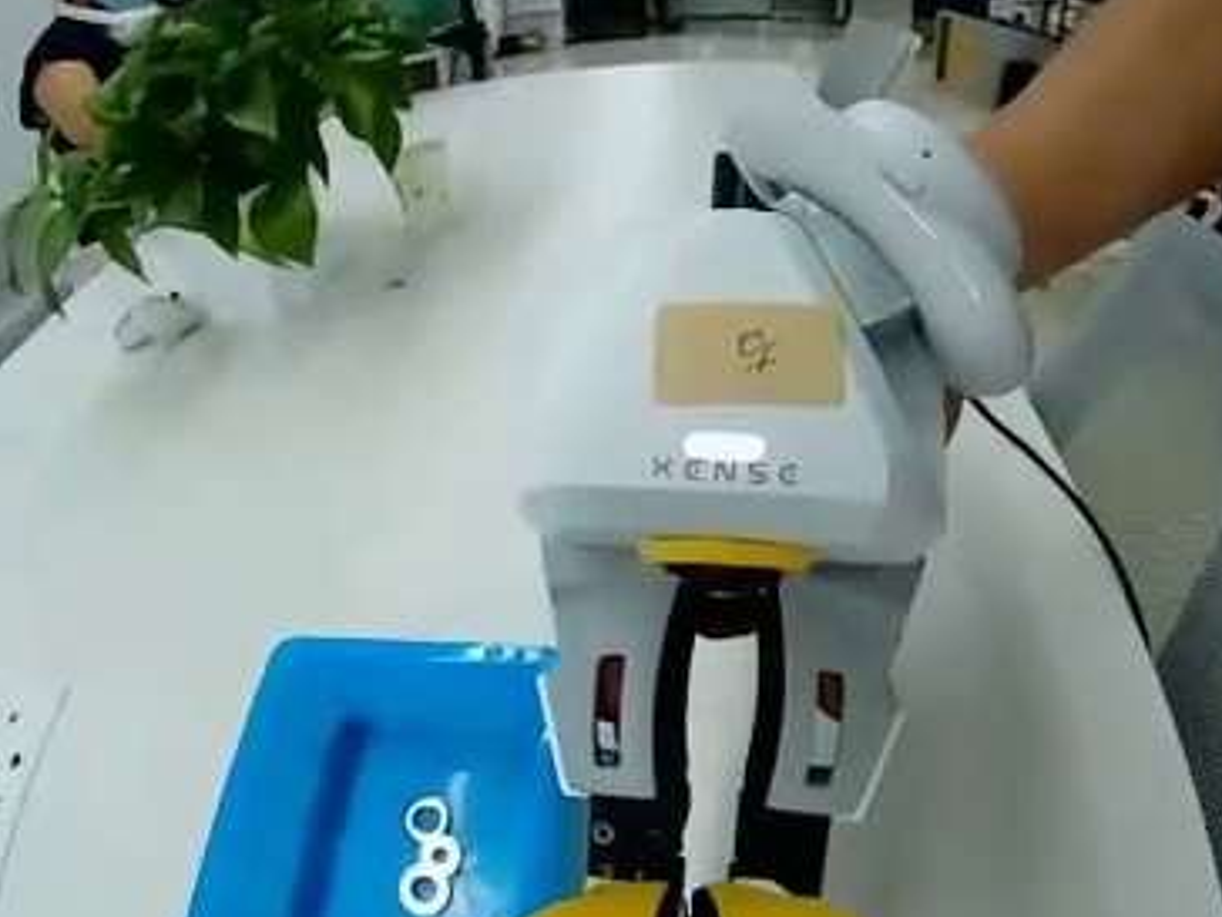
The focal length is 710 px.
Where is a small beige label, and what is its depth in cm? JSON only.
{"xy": [716, 351], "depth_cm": 9.3}
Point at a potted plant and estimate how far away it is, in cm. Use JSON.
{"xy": [209, 115], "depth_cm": 33.5}
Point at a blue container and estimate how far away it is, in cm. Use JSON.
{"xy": [394, 821], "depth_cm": 24.7}
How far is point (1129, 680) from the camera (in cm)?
27.7
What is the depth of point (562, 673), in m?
0.165
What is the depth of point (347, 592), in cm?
32.8
